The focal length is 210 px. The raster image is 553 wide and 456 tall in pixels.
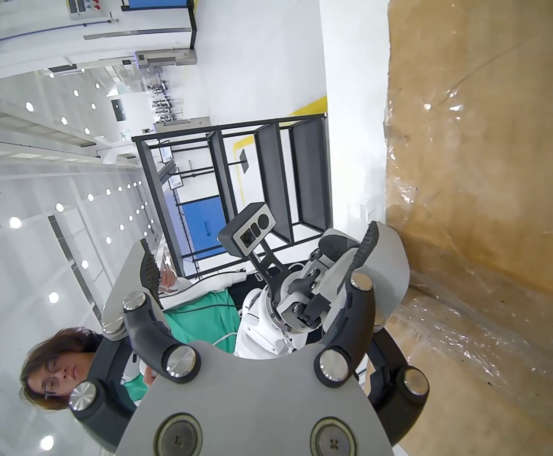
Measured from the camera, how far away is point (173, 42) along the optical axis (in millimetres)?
3623

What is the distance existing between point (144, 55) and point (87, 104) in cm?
191.3

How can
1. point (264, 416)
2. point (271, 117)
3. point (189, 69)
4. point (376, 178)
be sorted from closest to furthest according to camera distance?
point (264, 416) → point (376, 178) → point (271, 117) → point (189, 69)

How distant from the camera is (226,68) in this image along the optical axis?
262.0 centimetres

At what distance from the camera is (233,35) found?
2143 millimetres

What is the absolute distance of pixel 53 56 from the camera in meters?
2.94

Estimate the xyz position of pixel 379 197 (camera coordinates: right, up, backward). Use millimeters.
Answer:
(156, 31, -272)

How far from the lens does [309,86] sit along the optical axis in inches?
52.14

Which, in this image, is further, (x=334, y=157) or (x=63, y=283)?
(x=63, y=283)

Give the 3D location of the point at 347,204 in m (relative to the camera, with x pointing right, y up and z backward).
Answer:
(0.136, 0.027, -0.335)

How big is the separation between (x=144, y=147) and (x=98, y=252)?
4735 mm

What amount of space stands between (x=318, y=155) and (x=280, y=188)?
0.34 meters

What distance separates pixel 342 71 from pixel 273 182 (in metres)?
1.19

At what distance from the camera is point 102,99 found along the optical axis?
4.50 metres

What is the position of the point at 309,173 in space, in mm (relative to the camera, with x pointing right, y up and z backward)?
(328, 341, -1503)

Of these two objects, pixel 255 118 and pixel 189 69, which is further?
pixel 189 69

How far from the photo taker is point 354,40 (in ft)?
0.77

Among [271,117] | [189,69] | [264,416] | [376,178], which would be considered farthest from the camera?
[189,69]

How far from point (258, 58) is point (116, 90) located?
14.639ft

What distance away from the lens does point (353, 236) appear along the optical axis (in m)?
0.34

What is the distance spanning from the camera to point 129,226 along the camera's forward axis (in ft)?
18.57

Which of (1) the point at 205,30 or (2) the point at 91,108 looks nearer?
(1) the point at 205,30

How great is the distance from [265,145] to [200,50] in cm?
339.1
